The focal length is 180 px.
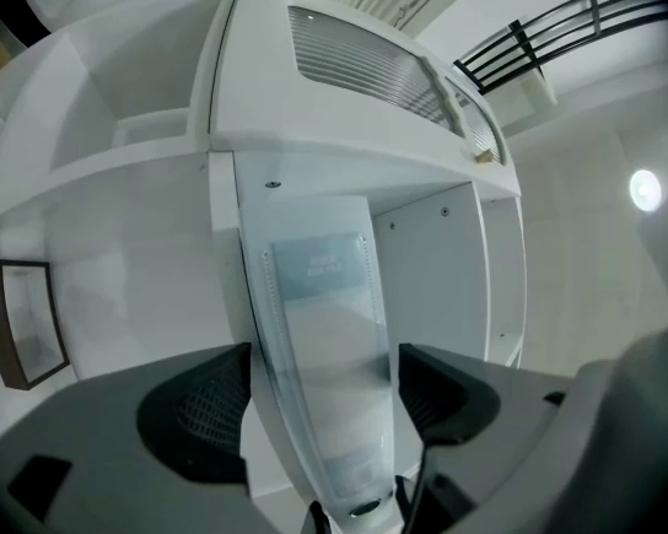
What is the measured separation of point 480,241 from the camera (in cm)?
23.9

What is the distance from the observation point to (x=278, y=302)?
0.230 ft

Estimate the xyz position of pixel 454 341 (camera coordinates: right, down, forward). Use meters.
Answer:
(0.224, 0.141, 0.301)

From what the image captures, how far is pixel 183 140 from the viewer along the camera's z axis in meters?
0.08

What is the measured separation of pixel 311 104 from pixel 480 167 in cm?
27.6

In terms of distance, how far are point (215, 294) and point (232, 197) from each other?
26.0cm

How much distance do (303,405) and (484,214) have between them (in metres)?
0.62

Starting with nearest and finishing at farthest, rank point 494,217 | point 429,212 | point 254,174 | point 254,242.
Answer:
point 254,242 → point 254,174 → point 429,212 → point 494,217

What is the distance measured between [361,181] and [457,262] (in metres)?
0.22

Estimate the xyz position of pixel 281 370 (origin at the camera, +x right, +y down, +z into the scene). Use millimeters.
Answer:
(-21, 43, 70)

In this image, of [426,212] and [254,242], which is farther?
[426,212]

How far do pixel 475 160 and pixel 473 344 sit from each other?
0.977 ft

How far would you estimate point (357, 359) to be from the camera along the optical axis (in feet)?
0.26

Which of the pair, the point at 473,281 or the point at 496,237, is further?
the point at 496,237

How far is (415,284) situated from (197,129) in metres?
0.40

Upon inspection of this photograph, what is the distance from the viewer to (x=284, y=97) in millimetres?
90

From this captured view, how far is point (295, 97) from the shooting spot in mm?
93

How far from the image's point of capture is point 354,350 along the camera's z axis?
7.9 centimetres

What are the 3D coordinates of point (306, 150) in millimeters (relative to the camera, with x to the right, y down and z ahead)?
(-18, -77, 108)

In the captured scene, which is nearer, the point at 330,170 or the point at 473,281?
the point at 330,170

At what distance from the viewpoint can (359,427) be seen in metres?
0.08

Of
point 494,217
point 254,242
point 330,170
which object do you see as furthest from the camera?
point 494,217

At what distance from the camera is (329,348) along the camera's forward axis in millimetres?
76
